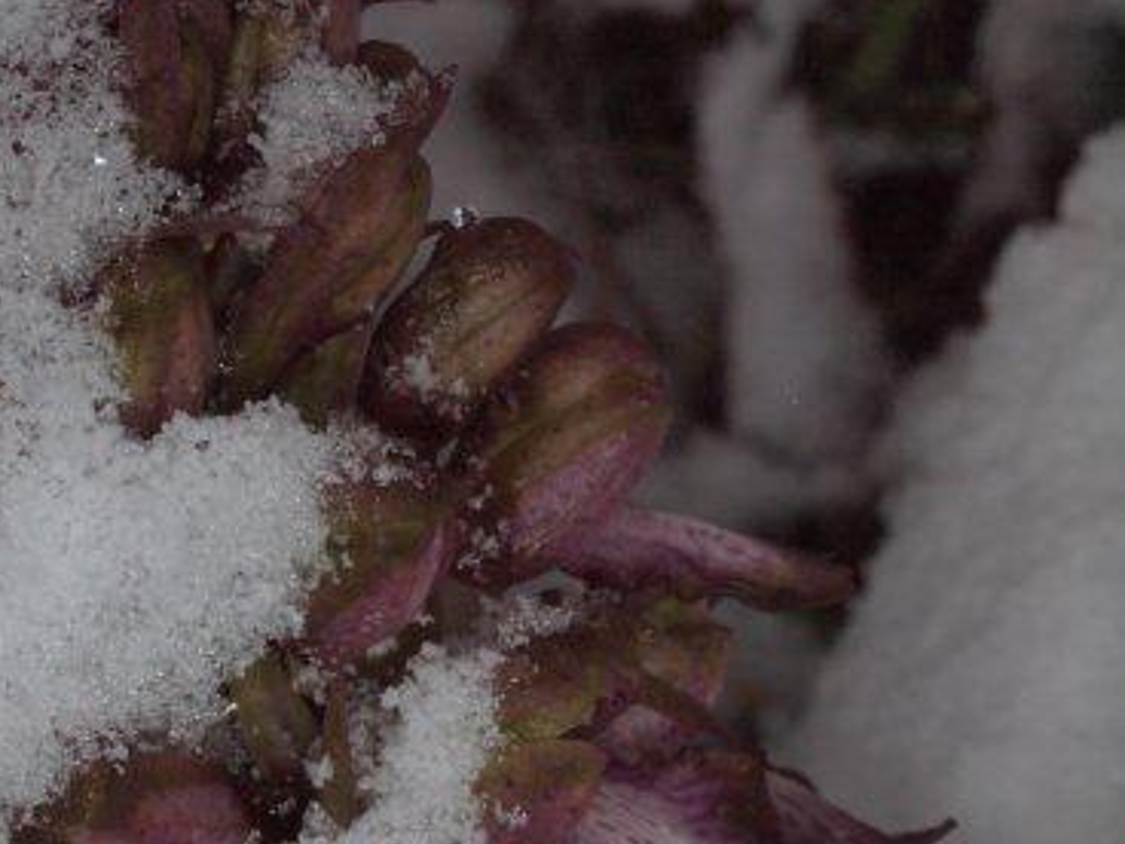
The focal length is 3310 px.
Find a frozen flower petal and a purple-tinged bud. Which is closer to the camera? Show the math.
Frozen flower petal: pixel (698, 561), depth: about 22.8 cm
Purple-tinged bud: pixel (331, 261), depth: about 20.1 cm
Compare the depths: 20.1 < 22.8
Closer: purple-tinged bud
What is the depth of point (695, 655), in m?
0.230
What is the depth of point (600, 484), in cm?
21.6
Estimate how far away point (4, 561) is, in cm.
20.6
